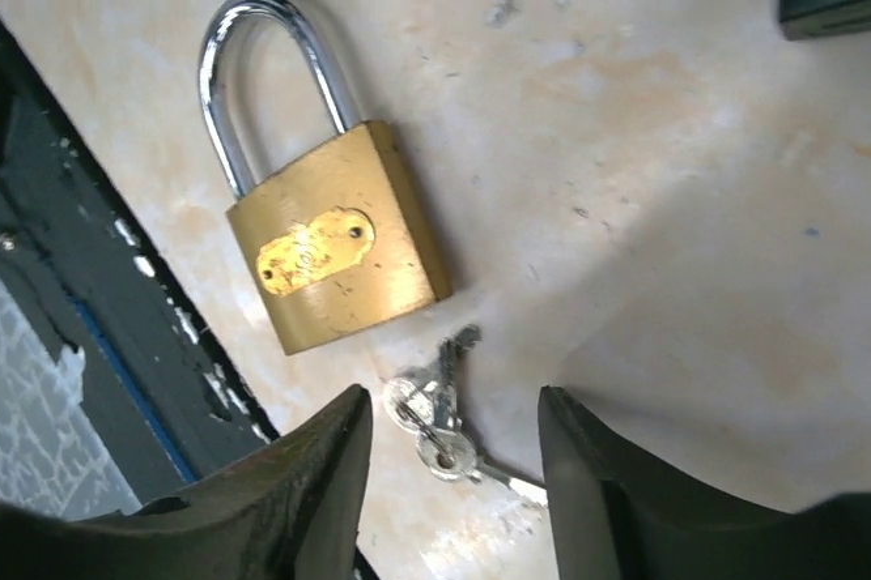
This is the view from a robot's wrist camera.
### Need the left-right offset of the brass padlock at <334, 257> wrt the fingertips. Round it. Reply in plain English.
0.03 meters to the left to line up with the brass padlock at <334, 257>.

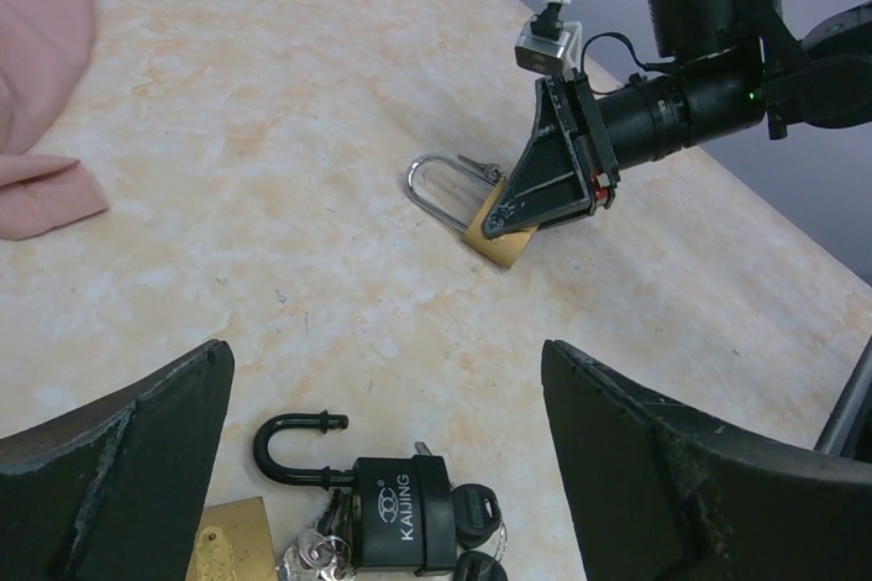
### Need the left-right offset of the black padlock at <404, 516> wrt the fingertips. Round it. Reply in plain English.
0.01 meters to the right to line up with the black padlock at <404, 516>.

